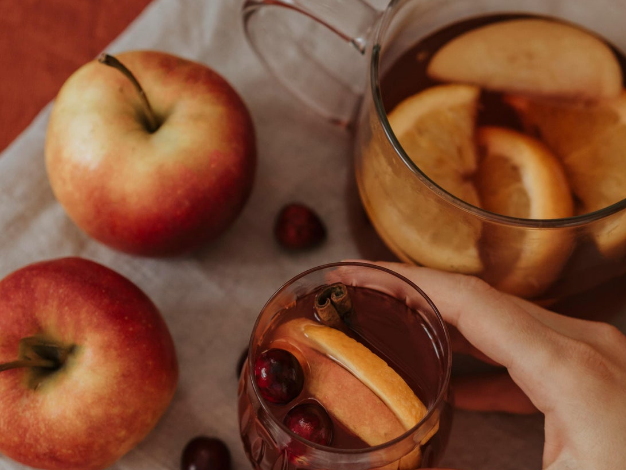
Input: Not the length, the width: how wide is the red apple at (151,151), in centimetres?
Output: 7.6cm.
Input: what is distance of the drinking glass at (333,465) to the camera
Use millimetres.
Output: 456mm.
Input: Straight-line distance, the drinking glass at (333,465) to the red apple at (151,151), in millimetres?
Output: 148mm.
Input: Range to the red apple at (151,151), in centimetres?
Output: 52.7cm.
